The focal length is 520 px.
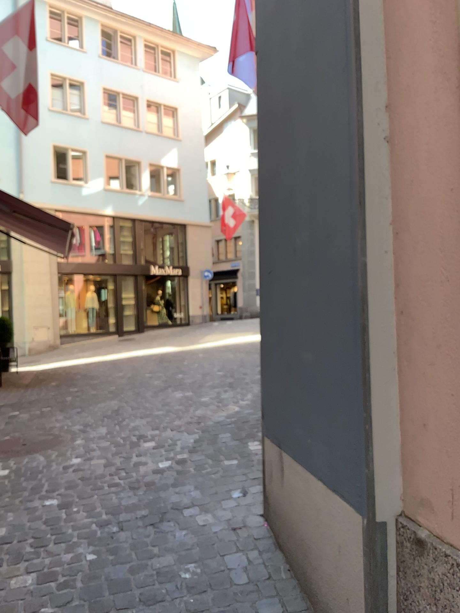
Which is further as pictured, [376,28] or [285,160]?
[285,160]

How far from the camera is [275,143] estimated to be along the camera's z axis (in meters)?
2.25

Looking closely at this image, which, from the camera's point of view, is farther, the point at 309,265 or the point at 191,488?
the point at 191,488

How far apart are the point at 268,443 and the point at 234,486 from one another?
2.06ft

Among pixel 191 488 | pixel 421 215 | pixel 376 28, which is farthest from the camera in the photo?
pixel 191 488

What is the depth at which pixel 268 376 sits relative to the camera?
96.7 inches

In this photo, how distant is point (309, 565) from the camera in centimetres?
199

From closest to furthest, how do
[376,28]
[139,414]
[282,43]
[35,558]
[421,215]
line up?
[421,215] < [376,28] < [282,43] < [35,558] < [139,414]

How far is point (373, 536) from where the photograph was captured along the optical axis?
60.7 inches

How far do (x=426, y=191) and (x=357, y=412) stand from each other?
674 mm

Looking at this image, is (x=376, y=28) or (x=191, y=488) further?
(x=191, y=488)

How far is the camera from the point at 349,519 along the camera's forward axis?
1648 millimetres

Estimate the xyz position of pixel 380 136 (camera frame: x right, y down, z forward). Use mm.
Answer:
(451, -507, 1559)

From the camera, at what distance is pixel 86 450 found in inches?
154

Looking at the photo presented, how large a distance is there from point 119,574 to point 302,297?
1.42m

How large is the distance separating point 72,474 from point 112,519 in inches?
32.9

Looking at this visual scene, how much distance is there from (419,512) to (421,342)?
480 millimetres

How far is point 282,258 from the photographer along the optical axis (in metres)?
2.21

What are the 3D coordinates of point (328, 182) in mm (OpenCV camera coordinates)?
(327, -413, 1740)

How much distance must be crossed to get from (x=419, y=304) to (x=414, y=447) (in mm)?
411

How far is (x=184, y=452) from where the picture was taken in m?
3.67

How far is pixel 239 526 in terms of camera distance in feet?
8.33

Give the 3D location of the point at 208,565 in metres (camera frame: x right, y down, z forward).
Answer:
(-0.10, 1.13, 2.25)
